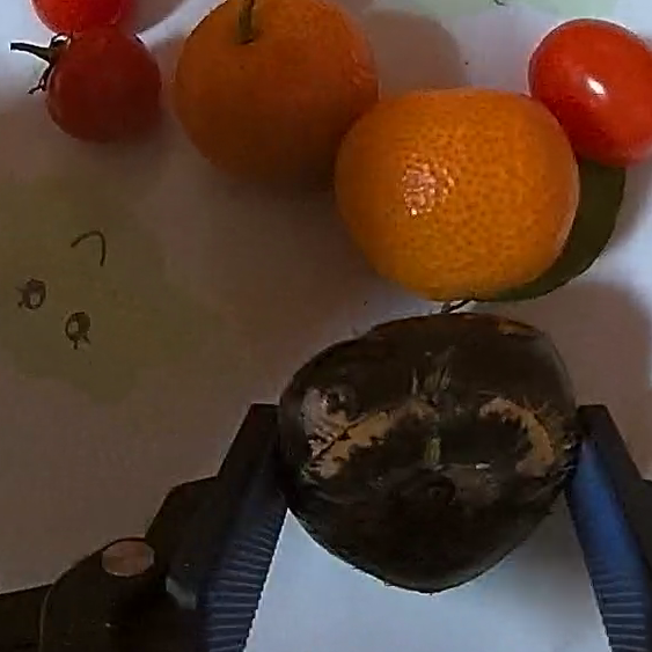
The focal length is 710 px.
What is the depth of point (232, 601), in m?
0.08
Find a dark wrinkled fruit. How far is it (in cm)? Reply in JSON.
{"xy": [431, 434], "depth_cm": 9.6}
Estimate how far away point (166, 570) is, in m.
0.07
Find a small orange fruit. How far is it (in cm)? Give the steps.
Position in the image: (456, 189)
Endpoints: (337, 201), (578, 187)
Apparent size = √((578 − 337)² + (201 − 187)²) = 241 px
Physical size ≈ 4.1 cm
Depth = focal length × physical size ÷ apparent size = 710 × 4.1 ÷ 241 = 12.1 cm
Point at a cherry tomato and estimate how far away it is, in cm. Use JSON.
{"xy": [605, 85], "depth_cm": 13.0}
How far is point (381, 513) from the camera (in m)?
0.10
